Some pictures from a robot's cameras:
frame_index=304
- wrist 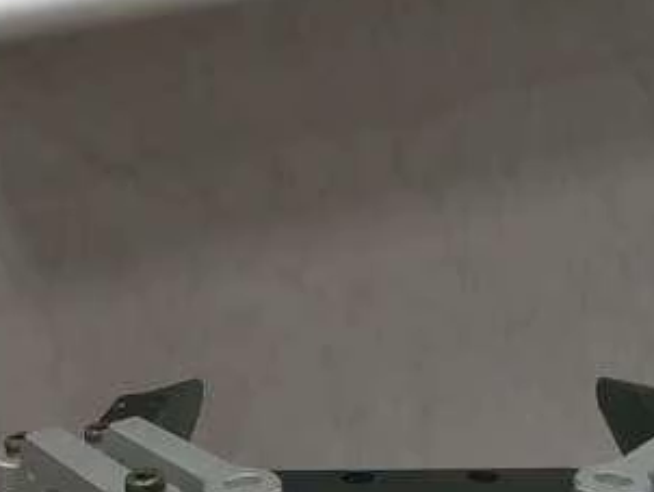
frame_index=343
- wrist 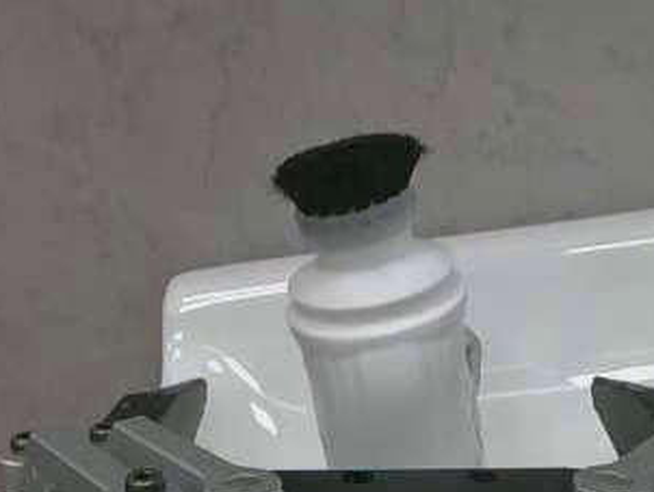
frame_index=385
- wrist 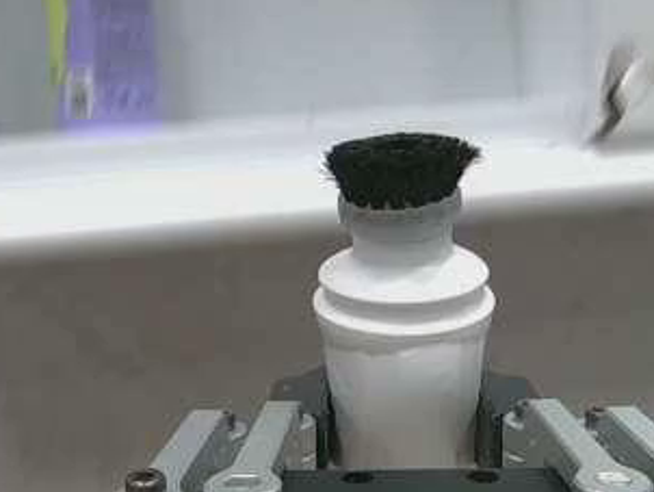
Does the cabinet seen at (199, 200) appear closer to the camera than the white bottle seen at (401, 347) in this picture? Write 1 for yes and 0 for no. 0
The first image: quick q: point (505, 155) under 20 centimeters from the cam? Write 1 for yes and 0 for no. 0
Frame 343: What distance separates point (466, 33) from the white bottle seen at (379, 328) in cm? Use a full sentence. The distance separating point (466, 33) and the white bottle seen at (379, 328) is roughly 17.4 centimeters.
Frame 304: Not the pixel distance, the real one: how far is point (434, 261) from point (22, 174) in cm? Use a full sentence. The real-world distance between point (434, 261) and point (22, 174) is approximately 23.7 centimeters.
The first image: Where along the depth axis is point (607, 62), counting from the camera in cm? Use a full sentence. Looking through the camera, point (607, 62) is about 50.0 centimeters away.
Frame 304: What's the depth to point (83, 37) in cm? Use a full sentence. The image puts point (83, 37) at a depth of 45.6 centimeters.
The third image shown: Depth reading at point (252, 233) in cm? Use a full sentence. The camera is separated from point (252, 233) by 31.7 centimeters.
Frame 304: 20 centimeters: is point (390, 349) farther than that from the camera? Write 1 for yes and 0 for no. 1
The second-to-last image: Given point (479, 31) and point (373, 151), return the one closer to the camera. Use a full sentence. In the comparison between point (479, 31) and point (373, 151), the closer to the camera is point (373, 151).
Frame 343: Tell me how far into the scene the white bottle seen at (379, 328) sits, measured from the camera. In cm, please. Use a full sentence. The image puts the white bottle seen at (379, 328) at a depth of 17.3 centimeters.
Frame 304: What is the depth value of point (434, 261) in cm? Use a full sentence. The distance from the camera to point (434, 261) comes out to 50.8 centimeters.
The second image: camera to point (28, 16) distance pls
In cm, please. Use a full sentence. In camera coordinates, point (28, 16) has a depth of 31.6 centimeters.
